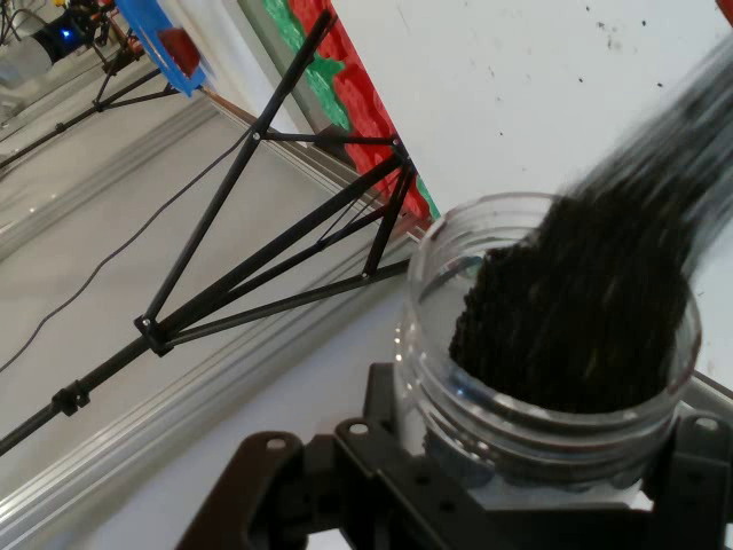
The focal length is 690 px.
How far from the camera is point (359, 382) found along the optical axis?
3.412ft

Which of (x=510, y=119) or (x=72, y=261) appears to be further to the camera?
(x=72, y=261)

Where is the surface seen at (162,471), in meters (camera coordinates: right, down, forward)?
(-0.319, 0.306, 1.086)

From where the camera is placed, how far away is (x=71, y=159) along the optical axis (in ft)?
8.962

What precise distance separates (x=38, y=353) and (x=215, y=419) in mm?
775

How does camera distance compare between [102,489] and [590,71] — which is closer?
[590,71]

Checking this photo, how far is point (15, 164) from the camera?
3.070 metres

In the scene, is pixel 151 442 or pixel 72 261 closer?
pixel 151 442

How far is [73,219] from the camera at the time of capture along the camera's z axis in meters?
2.325

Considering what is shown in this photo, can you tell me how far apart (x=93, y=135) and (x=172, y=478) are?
2.168m

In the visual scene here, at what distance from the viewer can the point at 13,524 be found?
3.445ft

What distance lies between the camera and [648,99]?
1.280ft

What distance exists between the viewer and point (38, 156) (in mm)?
2990

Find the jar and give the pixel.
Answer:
(548, 343)

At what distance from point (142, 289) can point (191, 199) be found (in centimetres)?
39.8

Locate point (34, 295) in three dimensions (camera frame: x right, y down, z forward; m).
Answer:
(-0.933, 0.056, 1.965)

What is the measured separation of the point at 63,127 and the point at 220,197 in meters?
2.495

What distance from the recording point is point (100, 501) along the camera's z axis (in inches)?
42.75
